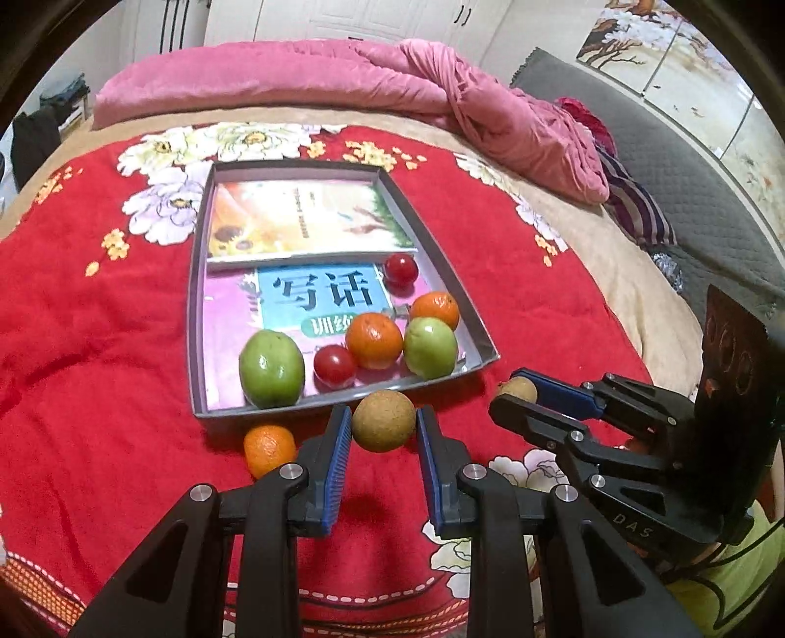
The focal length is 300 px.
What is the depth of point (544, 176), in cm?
63.8
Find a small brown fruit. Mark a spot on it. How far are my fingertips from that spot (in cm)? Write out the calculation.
Where the fingertips would meet: at (386, 414), depth ≈ 13.1 cm
Small brown fruit: at (382, 421), depth ≈ 11.1 cm
Ahead = object depth − fingertip depth = 11.1 − 13.1 = -2.0 cm
Right of the fingertips ≈ -0.1 cm
Down from the fingertips ≈ -0.2 cm
Total distance = √(ahead² + right² + down²) = √((-2.0)² + (-0.1)² + (-0.2)²) = 2.0 cm
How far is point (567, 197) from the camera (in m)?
0.692
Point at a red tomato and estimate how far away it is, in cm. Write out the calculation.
Pixel: (333, 362)
Edges: (334, 344), (334, 388)
Size in pixels = 388 − 344 = 44 px
True size ≈ 3.0 cm
Distance from the camera = focal length × true size ÷ size in pixels = 300 × 3.0 ÷ 44 = 20.5 cm
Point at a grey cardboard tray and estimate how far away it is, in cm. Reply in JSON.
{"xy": [431, 262], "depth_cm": 30.2}
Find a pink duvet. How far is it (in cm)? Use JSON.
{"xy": [415, 78], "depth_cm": 59.0}
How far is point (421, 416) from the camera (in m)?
0.112
